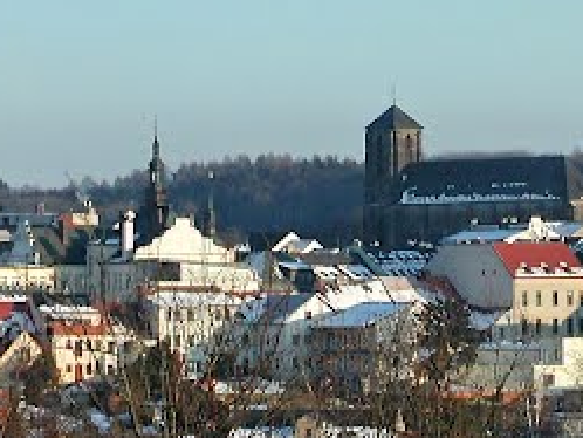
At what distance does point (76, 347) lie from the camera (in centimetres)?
1897

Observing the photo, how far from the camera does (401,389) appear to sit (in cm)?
1751

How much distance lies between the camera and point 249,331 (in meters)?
14.7

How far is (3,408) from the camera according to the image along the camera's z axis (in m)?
19.3

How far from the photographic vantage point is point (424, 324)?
29331 millimetres

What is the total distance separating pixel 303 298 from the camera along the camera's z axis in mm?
67285
